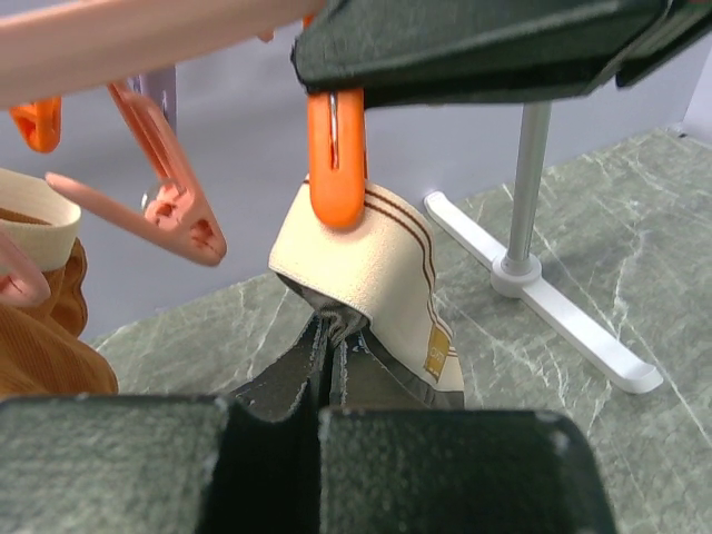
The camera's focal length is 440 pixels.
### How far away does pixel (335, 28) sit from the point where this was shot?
Approx. 4.3 in

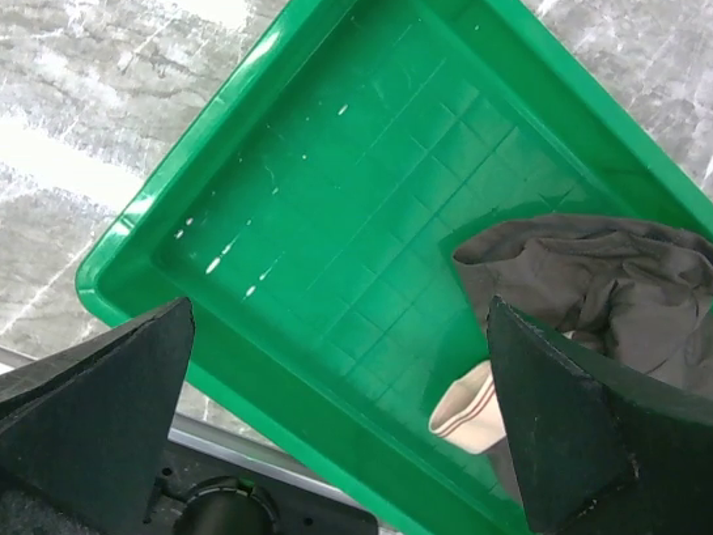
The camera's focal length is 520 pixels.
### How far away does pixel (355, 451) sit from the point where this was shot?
Approx. 12.3 in

